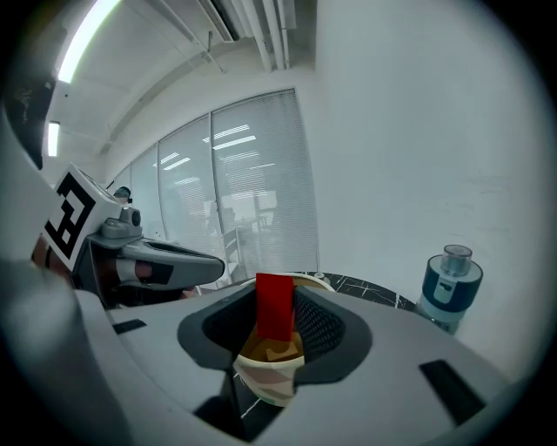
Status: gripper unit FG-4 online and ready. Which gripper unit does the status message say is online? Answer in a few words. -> FG-4
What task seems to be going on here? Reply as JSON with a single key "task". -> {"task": "holding a red object over a round container, either to drop it in or having just picked it up"}
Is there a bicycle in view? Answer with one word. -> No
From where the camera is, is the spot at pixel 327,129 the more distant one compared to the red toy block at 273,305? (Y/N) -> Y.
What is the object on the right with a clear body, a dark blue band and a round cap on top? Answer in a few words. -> A bottle or jar-like container
